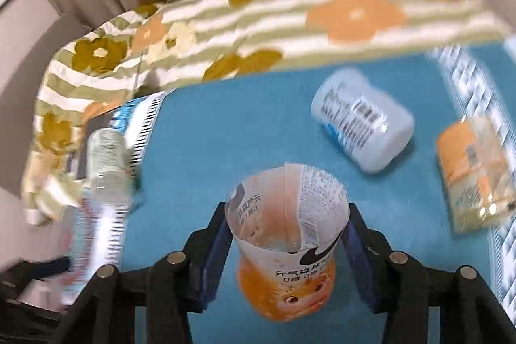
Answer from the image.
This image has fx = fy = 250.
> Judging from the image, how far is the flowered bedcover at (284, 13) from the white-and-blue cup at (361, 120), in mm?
It's about 684 millimetres.
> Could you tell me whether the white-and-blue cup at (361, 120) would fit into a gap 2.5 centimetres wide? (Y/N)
N.
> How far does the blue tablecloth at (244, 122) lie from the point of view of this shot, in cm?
Roughly 28.7 centimetres.
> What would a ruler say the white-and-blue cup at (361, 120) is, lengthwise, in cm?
9.1 centimetres.
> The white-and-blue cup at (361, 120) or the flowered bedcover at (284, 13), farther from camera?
The flowered bedcover is further.
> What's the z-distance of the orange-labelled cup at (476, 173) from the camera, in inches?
Maybe 5.3 inches.
